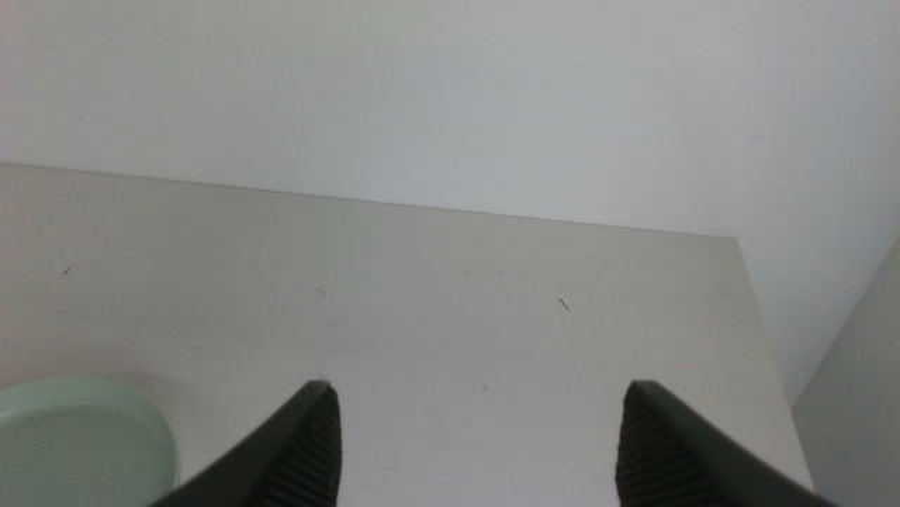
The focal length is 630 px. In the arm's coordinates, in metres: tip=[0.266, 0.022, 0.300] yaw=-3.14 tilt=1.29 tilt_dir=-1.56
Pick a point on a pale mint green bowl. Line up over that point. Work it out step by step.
Pale mint green bowl: pixel (89, 451)
Spot straight below the gripper: below the picture
Gap right in the picture ≈ -0.254 m
Gap up in the picture ≈ 0.190 m
Picture right, in the arm's axes = (cos(yaw), sin(yaw)) = (cos(-3.14), sin(-3.14)) = (-1.000, -0.002)
Picture up, in the arm's axes = (-sin(yaw), cos(yaw)) = (0.002, -1.000)
Move = gap right × picture right + gap up × picture up = -0.254 × (-1.000, -0.002) + 0.190 × (0.002, -1.000) = (0.254, -0.189) m
Target = tip + move = (0.266, 0.022) + (0.254, -0.189) = (0.520, -0.167) m
Length of the move = √(0.254² + (-0.189)²) = 0.317 m
Lined up already (within 0.02 m)? 0.317 ≥ 0.02, so no
